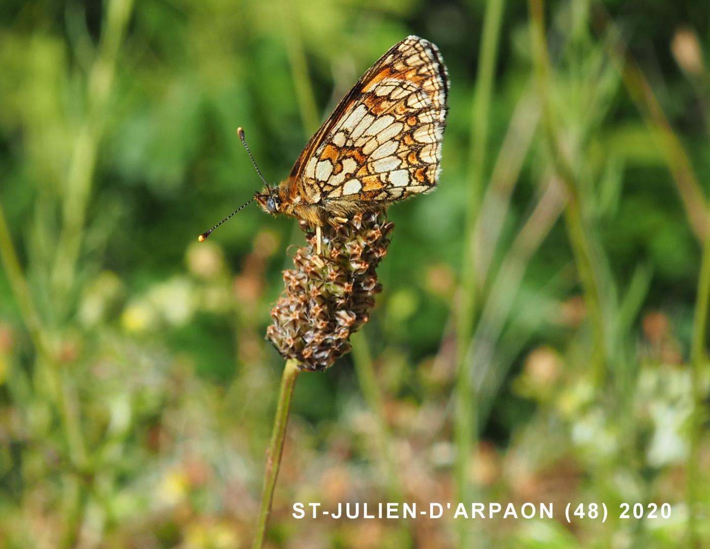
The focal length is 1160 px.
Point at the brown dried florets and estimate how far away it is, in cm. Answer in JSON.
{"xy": [330, 291], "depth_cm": 11.0}
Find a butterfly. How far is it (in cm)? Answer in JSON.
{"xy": [370, 142], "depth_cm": 12.4}
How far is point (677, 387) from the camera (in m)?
0.147
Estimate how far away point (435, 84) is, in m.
0.123
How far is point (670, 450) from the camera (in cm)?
14.0
